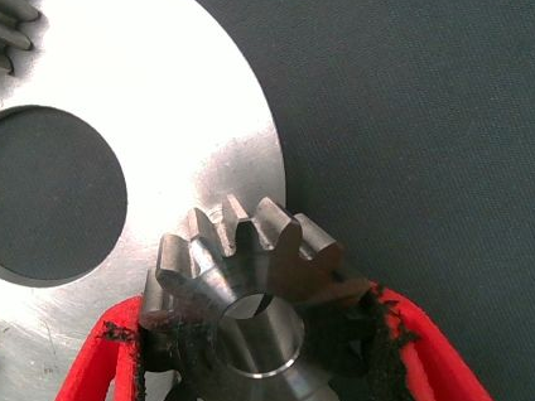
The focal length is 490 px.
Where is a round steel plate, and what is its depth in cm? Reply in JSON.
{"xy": [133, 58], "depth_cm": 13.0}
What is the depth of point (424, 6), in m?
0.134
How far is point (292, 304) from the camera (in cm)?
8.3
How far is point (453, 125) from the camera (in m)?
0.138
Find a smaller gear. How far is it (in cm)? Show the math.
Position in the image: (239, 291)
Edges: (146, 293), (342, 341)
Apparent size = √((342 − 146)² + (341 − 293)²) = 202 px
True size ≈ 3.5 cm
Distance from the camera = focal length × true size / apparent size = 490 × 3.5 / 202 = 8.5 cm
